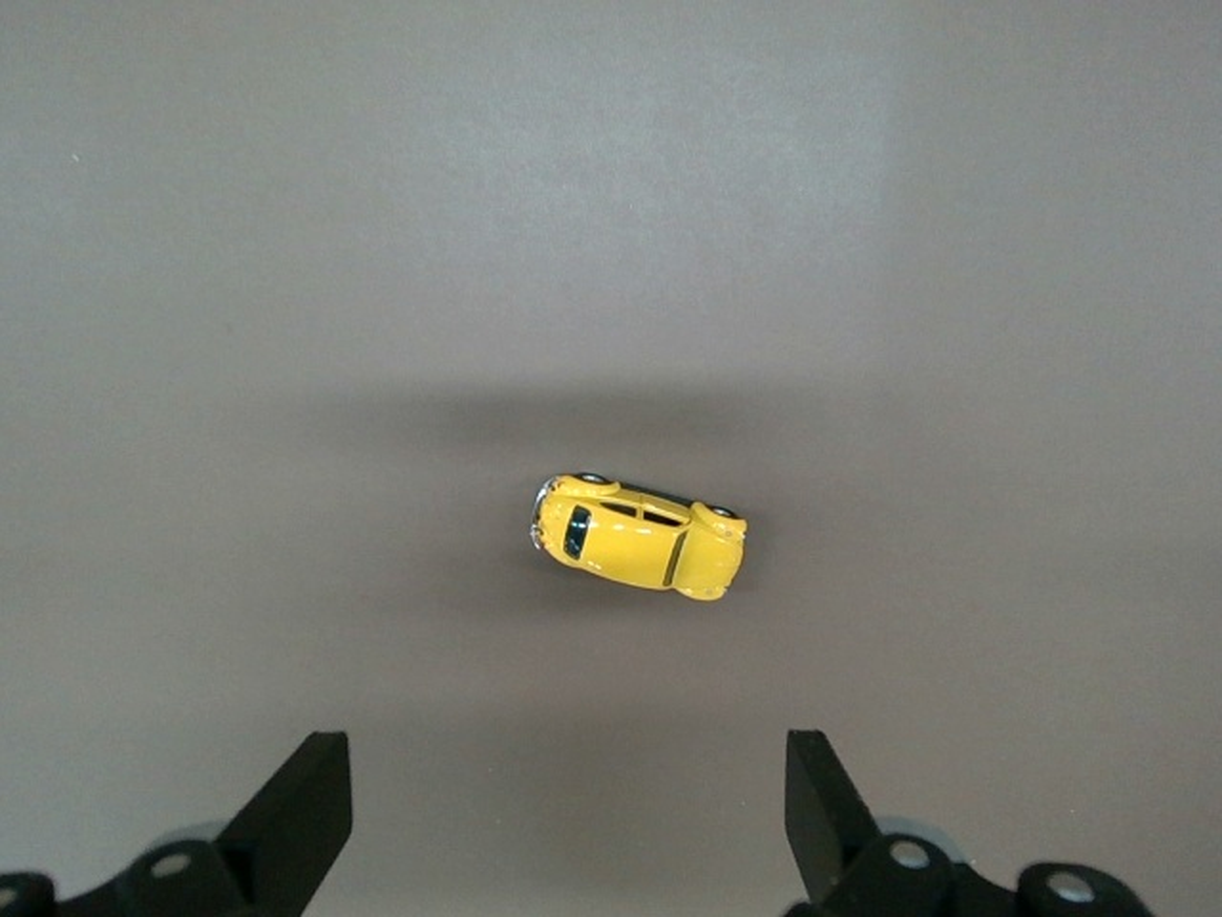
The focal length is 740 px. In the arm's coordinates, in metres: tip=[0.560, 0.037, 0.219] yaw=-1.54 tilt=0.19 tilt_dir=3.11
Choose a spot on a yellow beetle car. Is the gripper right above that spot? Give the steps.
Yellow beetle car: pixel (625, 533)
Where the gripper would land: (600, 465)
Gap right in the image ≈ 0.012 m
Gap up in the image ≈ -0.024 m
Image right, in the arm's axes = (cos(yaw), sin(yaw)) = (cos(-1.54), sin(-1.54)) = (0.031, -1.000)
Image up, in the arm's axes = (-sin(yaw), cos(yaw)) = (1.000, 0.031)
Move = gap right × image right + gap up × image up = 0.012 × (0.031, -1.000) + (-0.024) × (1.000, 0.031) = (-0.024, -0.013) m
New position = tip + move = (0.560, 0.037) + (-0.024, -0.013) = (0.536, 0.024) m
Length of the move = √((-0.024)² + (-0.013)²) = 0.027 m
Lined up (within 0.02 m)? 0.027 ≥ 0.02, so no
